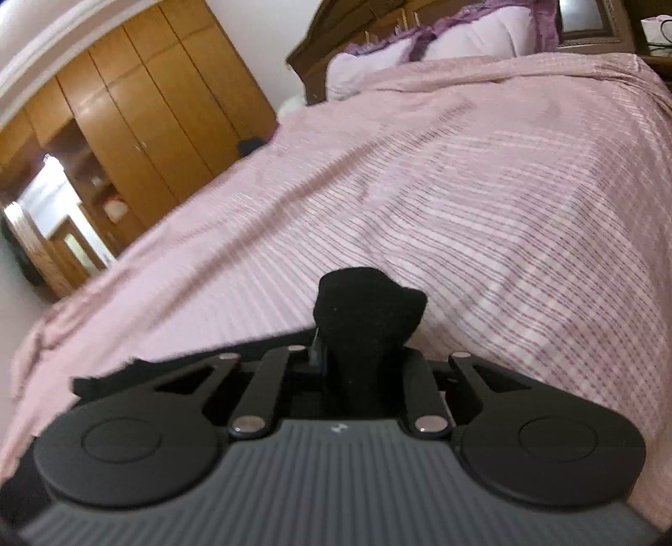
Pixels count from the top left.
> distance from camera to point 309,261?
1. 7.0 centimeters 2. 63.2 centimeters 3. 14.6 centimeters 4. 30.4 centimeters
4
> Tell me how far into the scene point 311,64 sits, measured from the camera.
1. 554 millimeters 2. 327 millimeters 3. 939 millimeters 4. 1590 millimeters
4
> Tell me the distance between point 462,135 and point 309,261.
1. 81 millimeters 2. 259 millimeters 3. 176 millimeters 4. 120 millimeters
2
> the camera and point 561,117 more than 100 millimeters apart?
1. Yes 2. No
1
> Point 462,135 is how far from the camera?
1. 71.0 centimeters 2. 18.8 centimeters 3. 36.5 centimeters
3
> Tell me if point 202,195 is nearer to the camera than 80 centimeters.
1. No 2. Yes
1
